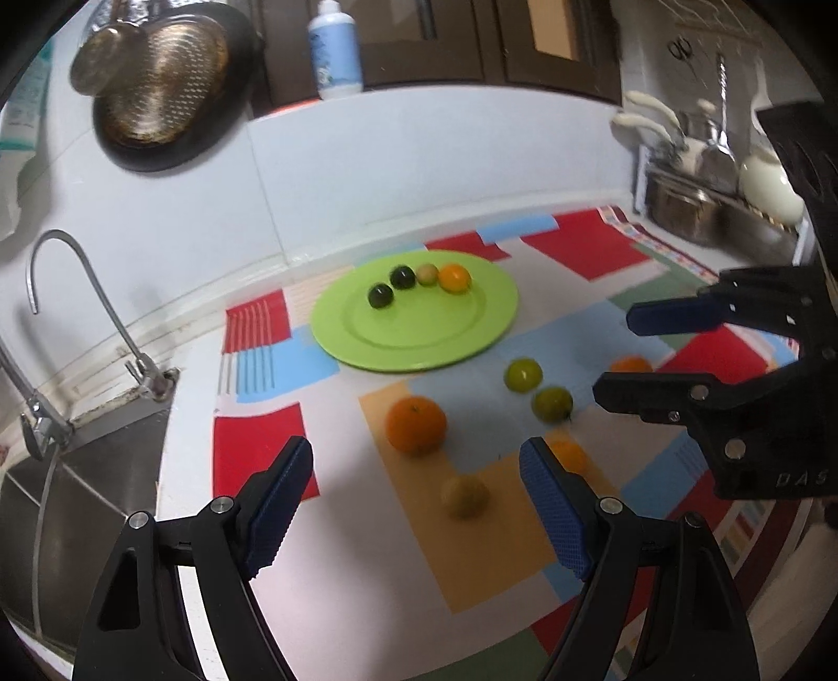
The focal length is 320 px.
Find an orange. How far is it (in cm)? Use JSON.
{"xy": [414, 424], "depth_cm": 20.1}
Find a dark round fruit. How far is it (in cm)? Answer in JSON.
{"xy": [403, 277], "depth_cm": 36.2}
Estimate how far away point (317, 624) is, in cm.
13.1
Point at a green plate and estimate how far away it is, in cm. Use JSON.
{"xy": [429, 327], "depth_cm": 31.6}
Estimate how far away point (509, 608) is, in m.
0.130
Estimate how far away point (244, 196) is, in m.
0.324
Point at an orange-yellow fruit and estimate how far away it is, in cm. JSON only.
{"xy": [621, 362], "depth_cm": 20.9}
